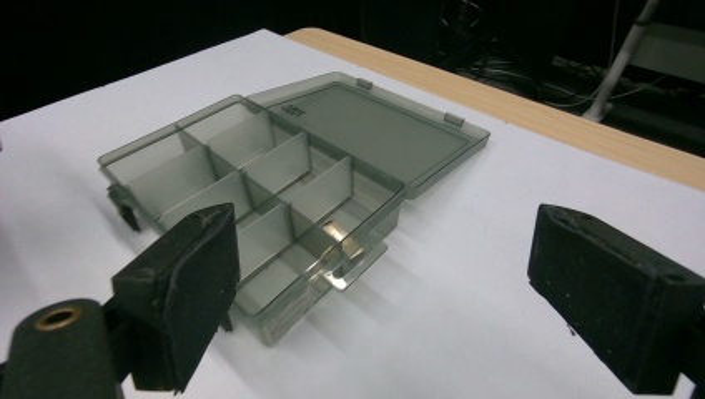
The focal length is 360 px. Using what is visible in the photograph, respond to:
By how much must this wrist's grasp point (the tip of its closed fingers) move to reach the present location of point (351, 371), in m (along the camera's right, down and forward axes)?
(-0.009, 0.089, 0.086)

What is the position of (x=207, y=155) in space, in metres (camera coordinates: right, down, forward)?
(-0.114, -0.034, 0.285)

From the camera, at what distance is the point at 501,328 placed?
0.703 feet

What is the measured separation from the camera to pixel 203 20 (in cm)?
77.1

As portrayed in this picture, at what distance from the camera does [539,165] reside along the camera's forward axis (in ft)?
1.04

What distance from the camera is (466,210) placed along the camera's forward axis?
0.924 ft

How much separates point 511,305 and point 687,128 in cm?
169.4

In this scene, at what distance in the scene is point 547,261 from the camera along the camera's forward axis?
8.8 centimetres

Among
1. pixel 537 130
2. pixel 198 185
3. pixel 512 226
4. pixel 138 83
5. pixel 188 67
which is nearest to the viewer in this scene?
pixel 512 226

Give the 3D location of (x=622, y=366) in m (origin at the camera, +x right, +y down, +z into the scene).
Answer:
(0.051, 0.032, 0.068)

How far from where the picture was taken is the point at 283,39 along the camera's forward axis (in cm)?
52.6

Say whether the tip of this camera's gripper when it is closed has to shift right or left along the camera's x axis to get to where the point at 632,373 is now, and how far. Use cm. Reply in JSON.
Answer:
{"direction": "right", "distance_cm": 4.2}

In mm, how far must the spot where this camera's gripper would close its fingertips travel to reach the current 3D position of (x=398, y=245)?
152

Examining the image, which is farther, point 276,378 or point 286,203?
point 286,203

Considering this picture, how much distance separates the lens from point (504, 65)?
172.3 centimetres

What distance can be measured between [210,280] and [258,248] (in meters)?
0.16

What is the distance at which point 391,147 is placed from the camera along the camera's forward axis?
332 millimetres

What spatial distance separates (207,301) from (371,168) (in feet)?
0.64

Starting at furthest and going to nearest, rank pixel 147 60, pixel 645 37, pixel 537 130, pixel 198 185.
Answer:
pixel 645 37
pixel 147 60
pixel 537 130
pixel 198 185

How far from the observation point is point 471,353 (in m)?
0.20

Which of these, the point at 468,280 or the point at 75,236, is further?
the point at 75,236

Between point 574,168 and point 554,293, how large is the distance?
271mm

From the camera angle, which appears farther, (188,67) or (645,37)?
(645,37)

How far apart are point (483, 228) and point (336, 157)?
0.405 feet

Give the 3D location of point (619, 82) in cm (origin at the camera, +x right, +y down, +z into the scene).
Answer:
(113.9, -49.6, 152.6)

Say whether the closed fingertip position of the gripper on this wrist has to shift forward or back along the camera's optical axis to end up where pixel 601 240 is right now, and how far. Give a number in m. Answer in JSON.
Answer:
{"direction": "back", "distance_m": 0.040}

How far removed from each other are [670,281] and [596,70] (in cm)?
191.5
